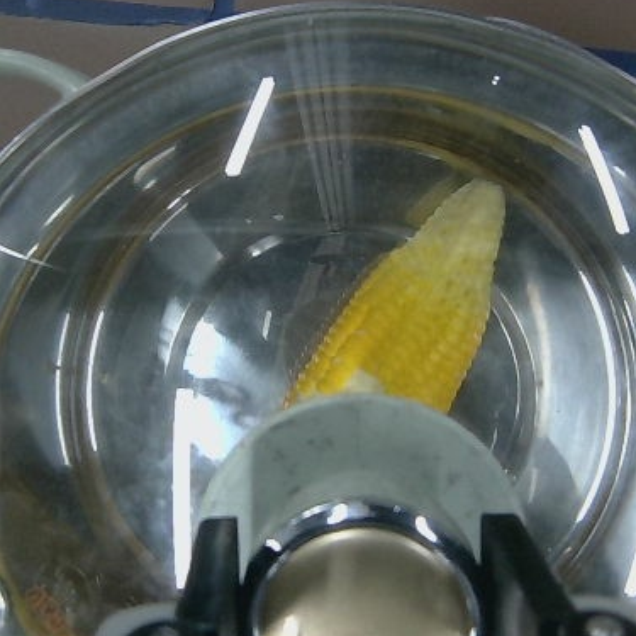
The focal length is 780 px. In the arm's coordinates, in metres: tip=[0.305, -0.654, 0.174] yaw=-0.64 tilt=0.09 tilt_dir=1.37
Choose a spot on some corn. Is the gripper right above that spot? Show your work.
Corn: pixel (404, 338)
Where the gripper would land: (360, 564)
Gap right in the picture: about 0.016 m
Gap up in the picture: about 0.038 m
Picture right, in the arm's axes = (cos(yaw), sin(yaw)) = (cos(-0.64), sin(-0.64)) = (0.802, -0.597)
Picture up, in the arm's axes = (-sin(yaw), cos(yaw)) = (0.597, 0.802)
Move = gap right * picture right + gap up * picture up = 0.016 * (0.802, -0.597) + 0.038 * (0.597, 0.802) = (0.036, 0.021) m
New position = tip + move = (0.305, -0.654) + (0.036, 0.021) = (0.341, -0.633) m
Distance to move = sqrt(0.036^2 + 0.021^2) = 0.042 m
Lined up (within 0.02 m)? 0.042 >= 0.02, so no
